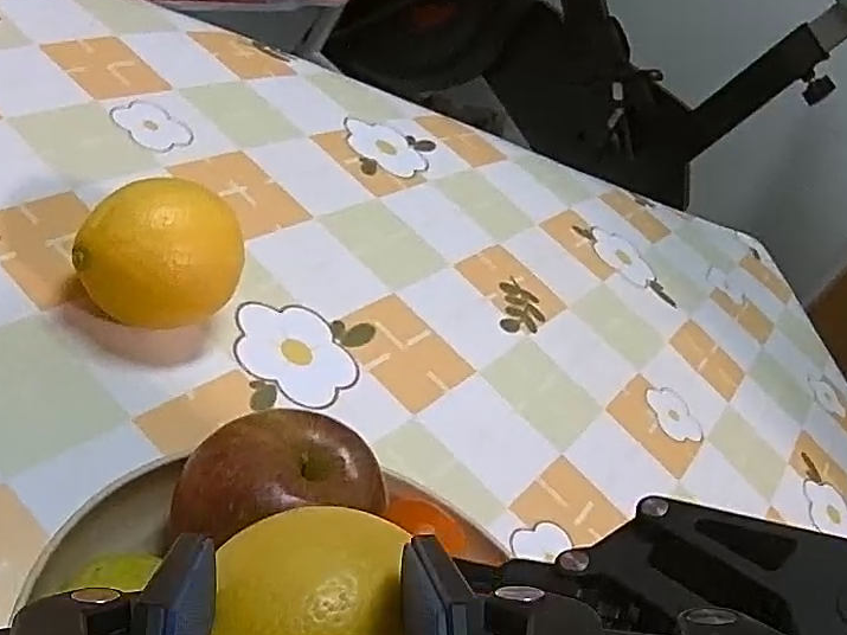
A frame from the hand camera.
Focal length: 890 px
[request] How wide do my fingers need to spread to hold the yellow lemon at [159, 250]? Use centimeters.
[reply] 6
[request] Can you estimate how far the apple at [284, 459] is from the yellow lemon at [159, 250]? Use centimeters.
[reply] 10
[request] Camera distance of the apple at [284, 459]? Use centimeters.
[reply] 24
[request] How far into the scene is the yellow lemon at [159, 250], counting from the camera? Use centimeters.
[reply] 31
